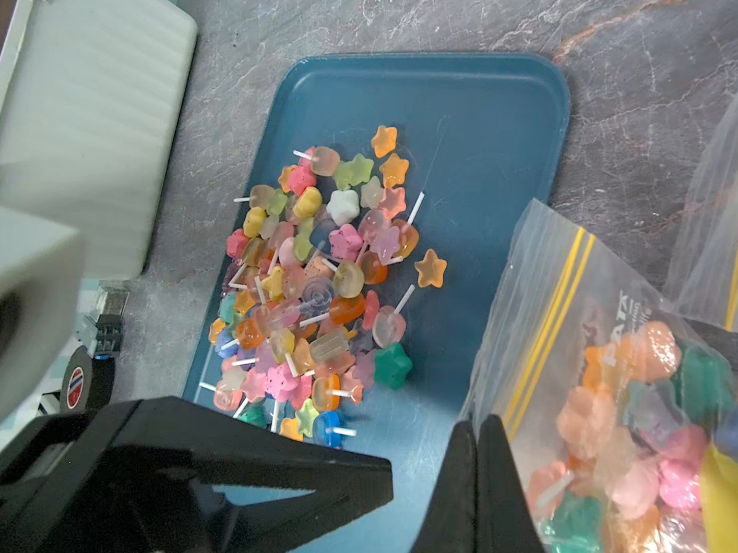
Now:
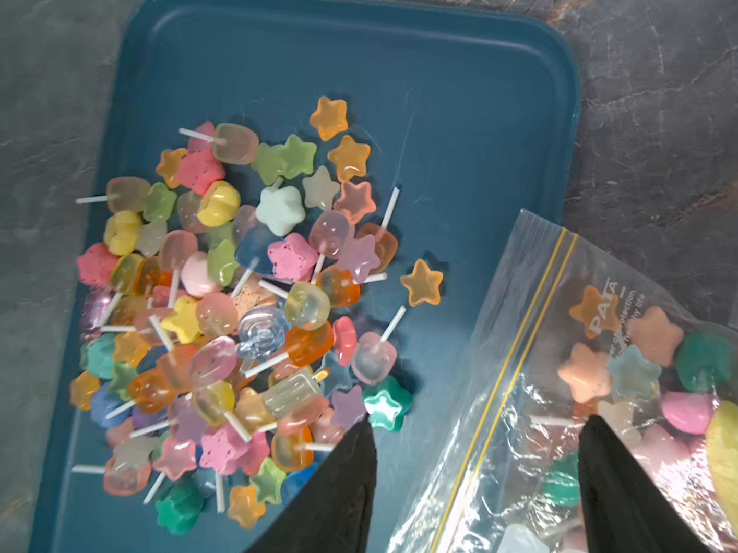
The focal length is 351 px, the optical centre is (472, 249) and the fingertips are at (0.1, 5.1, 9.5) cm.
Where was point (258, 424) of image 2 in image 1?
[306, 369]
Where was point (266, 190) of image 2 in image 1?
[335, 192]
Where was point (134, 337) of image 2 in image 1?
[246, 294]
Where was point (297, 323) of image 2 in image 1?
[340, 291]
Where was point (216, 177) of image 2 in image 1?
[308, 184]
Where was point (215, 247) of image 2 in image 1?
[300, 233]
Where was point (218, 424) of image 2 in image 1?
[280, 361]
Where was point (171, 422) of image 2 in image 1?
[257, 359]
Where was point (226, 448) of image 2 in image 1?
[281, 380]
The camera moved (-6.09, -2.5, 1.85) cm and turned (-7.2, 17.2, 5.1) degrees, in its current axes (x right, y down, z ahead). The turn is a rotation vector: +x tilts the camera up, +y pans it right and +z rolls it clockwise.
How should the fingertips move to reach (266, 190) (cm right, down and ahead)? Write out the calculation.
Match in image 1: (335, 192)
Lens distortion: small
Without the rotation = (335, 192) rotated by (7.2, -17.2, -5.1) degrees = (177, 150)
Shift in x = 177 − 266 = -89 px
Pixels from centre = 177 − 472 = -295 px
Depth = (focal length × move right − pixels from centre × move ahead) ÷ shift = (351 × (-6.09) − (-295) × 1.85) ÷ (-89) = (-2137.59 − (-545.75)) ÷ (-89) = -1591.84 ÷ (-89) = 17.9 cm
Right of the camera ≈ -10.5 cm
Down from the camera ≈ -2.8 cm
From the fingertips = (right, down, depth) − fingertips = (-10.5, -2.8, 17.9) − (0.1, 5.1, 9.5) = (-10.6, -7.9, 8.4) cm
Between the fingers? no
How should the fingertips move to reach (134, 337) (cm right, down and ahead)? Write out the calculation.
Match in image 1: (246, 294)
Lens distortion: small
Without the rotation = (246, 294) rotated by (7.2, -17.2, -5.1) degrees = (65, 287)
Shift in x = 65 − 134 = -69 px
Pixels from centre = 65 − 472 = -407 px
Depth = (focal length × move right − pixels from centre × move ahead) ÷ shift = (351 × (-6.09) − (-407) × 1.85) ÷ (-69) = (-2137.59 − (-752.95)) ÷ (-69) = -1384.64 ÷ (-69) = 20.1 cm
Right of the camera ≈ -19.4 cm
Down from the camera ≈ 4.8 cm
From the fingertips = (right, down, depth) − fingertips = (-19.4, 4.8, 20.1) − (0.1, 5.1, 9.5) = (-19.5, -0.3, 10.6) cm
Between the fingers? no
